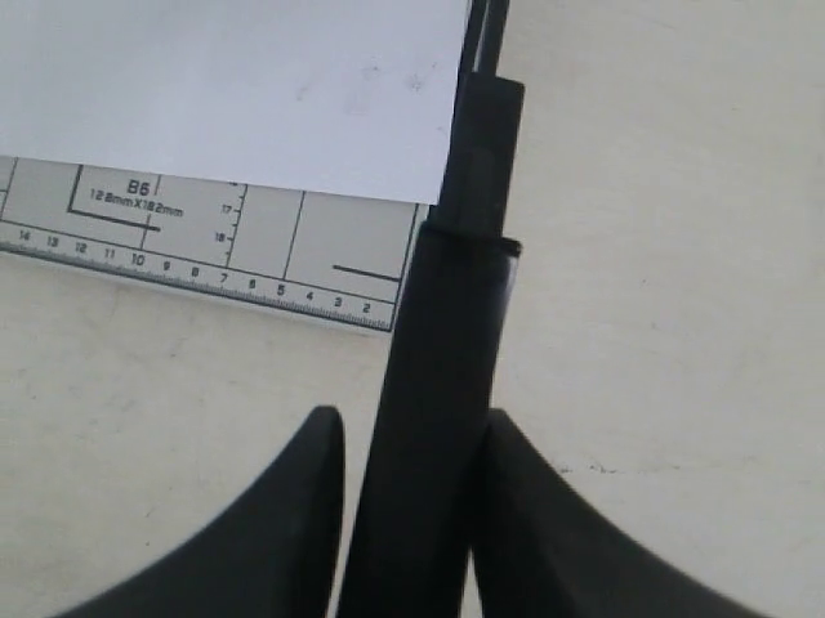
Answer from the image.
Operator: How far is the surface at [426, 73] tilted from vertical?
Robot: 88°
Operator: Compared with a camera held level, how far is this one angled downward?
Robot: 87°
